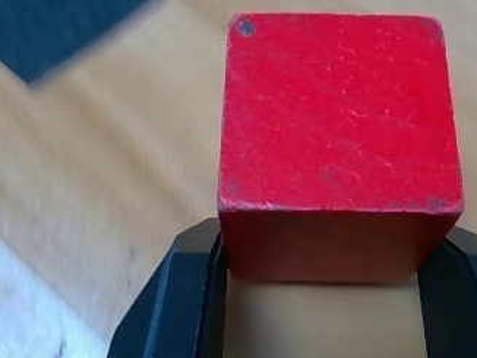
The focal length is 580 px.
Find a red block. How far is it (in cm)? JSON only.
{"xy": [340, 184], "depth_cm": 9.5}
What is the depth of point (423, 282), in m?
0.125
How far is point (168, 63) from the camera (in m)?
0.164
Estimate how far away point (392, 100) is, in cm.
10.1
